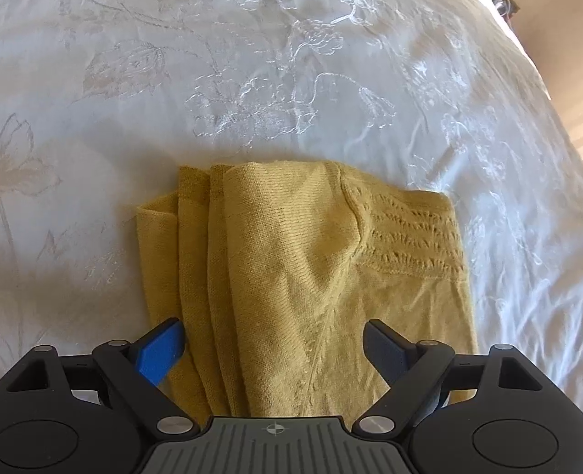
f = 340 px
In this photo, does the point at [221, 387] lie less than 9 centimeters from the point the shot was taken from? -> nope
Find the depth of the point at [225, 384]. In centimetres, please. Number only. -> 13.9
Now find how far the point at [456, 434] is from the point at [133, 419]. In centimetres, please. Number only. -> 6.8
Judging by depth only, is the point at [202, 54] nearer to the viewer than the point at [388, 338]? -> nope
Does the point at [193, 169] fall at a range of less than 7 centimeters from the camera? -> nope
